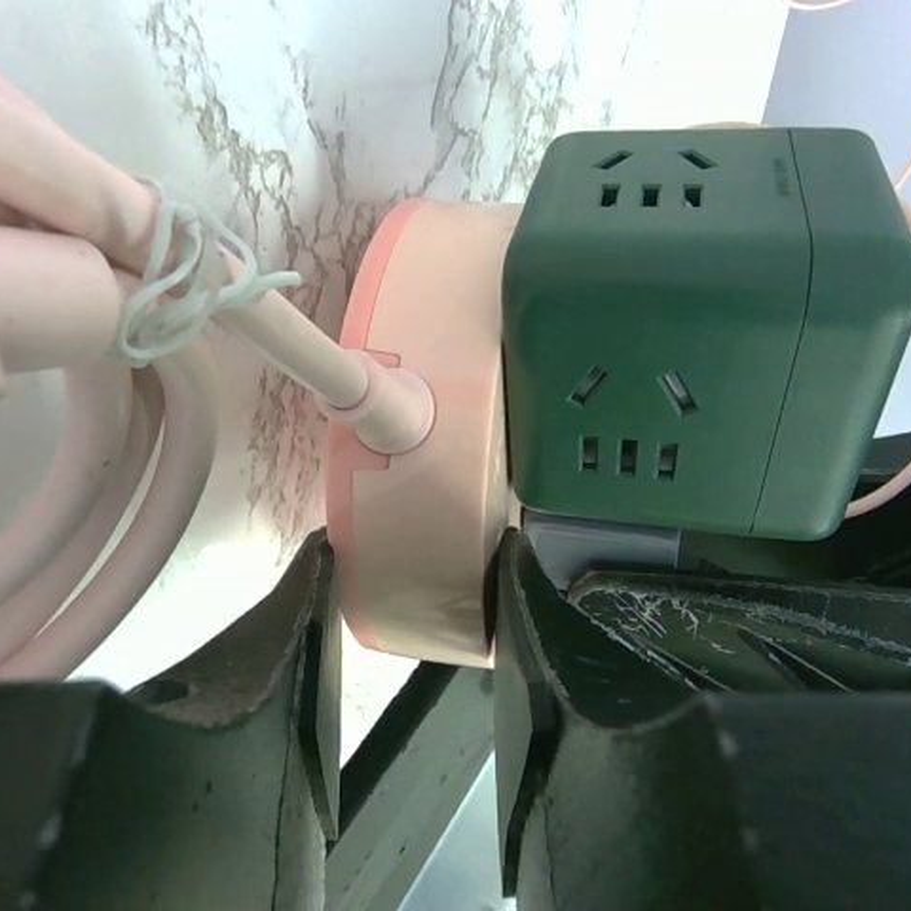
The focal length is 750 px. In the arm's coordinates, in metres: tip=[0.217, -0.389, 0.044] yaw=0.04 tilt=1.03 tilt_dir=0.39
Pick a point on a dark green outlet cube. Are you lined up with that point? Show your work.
Dark green outlet cube: pixel (712, 285)
Going straight down, the gripper lands at: (278, 493)
Offset right in the image ~ 0.010 m
Offset up in the image ~ 0.061 m
Image right, in the arm's axes = (cos(yaw), sin(yaw)) = (cos(0.04), sin(0.04)) = (0.999, 0.040)
Image up, in the arm's axes = (-sin(yaw), cos(yaw)) = (-0.040, 0.999)
Move = offset right * image right + offset up * image up = 0.010 * (0.999, 0.040) + 0.061 * (-0.040, 0.999) = (0.008, 0.061) m
Target = tip + move = (0.217, -0.389) + (0.008, 0.061) = (0.225, -0.328) m
Length of the move = sqrt(0.008**2 + 0.061**2) = 0.062 m
Lined up (within 0.02 m)? 0.062 >= 0.02, so no
